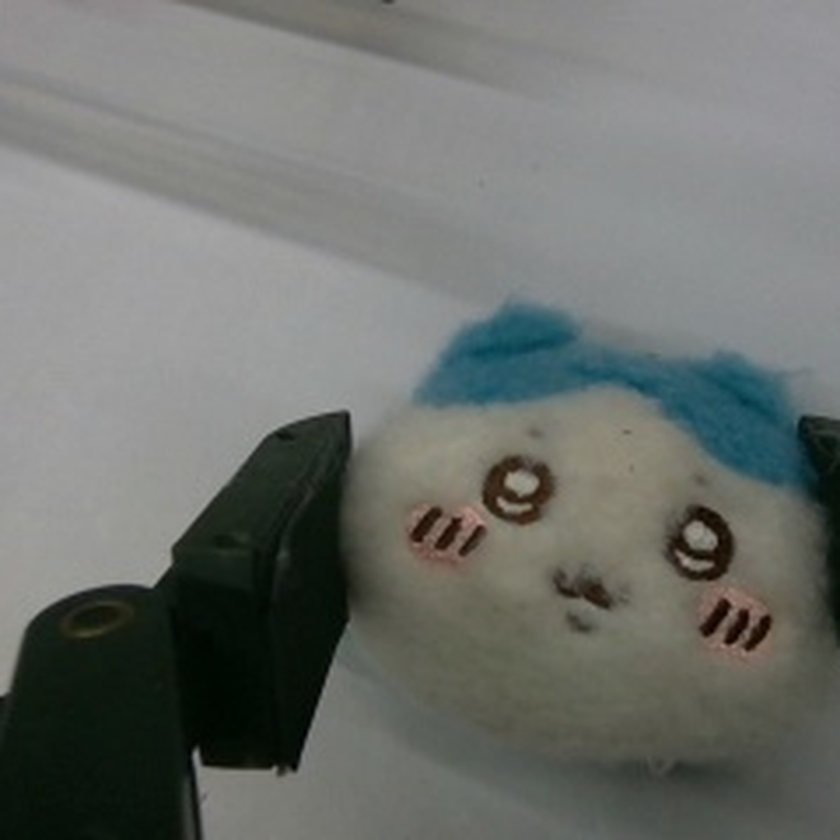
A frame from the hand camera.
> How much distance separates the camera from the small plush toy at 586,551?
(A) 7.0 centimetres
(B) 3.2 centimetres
(A) 7.0 centimetres
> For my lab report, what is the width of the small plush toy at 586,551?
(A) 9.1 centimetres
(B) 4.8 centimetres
(B) 4.8 centimetres
